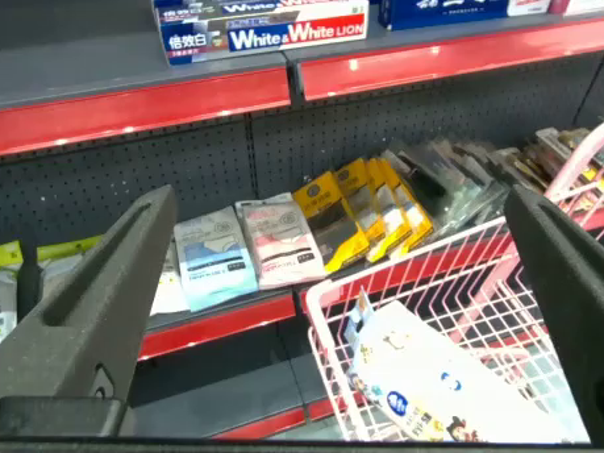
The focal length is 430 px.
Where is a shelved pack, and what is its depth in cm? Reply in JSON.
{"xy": [215, 30], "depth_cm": 44.5}
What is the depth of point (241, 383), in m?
1.034
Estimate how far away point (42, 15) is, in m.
0.585
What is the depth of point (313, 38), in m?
0.476
